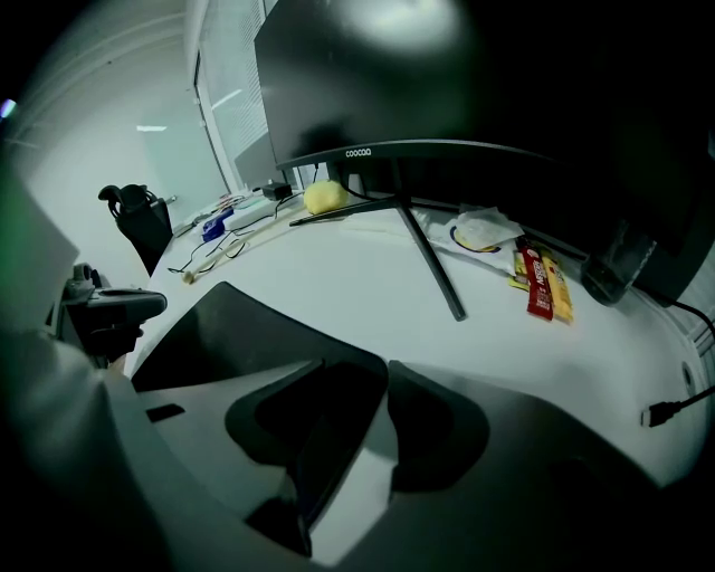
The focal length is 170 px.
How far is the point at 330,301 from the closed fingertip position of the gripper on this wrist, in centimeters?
6.6

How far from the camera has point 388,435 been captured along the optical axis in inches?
3.03

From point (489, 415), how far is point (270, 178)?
957 millimetres

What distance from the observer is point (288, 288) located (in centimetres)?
17.8

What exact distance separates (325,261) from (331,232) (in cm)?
7.6

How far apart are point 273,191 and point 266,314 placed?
1.150ft

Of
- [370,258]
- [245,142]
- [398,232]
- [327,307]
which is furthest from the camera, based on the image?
[245,142]

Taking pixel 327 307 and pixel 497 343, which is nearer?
pixel 497 343

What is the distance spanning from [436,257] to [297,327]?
147mm

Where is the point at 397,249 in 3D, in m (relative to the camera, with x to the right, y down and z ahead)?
(0.046, -0.042, 0.200)

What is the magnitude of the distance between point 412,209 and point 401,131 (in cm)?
13.6

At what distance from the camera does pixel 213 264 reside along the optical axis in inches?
10.04

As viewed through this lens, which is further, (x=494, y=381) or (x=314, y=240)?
(x=314, y=240)

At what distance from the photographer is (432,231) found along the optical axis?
8.22 inches

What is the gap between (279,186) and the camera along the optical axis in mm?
363

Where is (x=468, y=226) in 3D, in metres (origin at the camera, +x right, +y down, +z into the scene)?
(0.125, -0.066, 0.167)

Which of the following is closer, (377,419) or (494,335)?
(377,419)

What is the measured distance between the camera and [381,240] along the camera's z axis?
219mm

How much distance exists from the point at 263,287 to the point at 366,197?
10.04 inches

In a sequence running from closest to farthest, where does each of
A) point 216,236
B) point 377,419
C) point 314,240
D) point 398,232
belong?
point 377,419, point 398,232, point 314,240, point 216,236

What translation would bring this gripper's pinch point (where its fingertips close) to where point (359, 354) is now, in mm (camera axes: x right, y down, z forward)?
(7, -3, 7)

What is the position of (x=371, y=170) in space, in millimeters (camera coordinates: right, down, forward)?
(26, -242, 319)

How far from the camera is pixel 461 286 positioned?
145 mm

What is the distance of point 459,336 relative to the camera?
4.44 inches

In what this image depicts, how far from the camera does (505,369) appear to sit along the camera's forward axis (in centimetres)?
8.8

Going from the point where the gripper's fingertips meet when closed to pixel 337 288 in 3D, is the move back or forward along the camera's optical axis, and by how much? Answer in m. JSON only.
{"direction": "forward", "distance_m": 0.061}

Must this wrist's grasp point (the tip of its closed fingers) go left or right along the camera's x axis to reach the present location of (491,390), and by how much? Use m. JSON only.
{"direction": "right", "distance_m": 0.092}
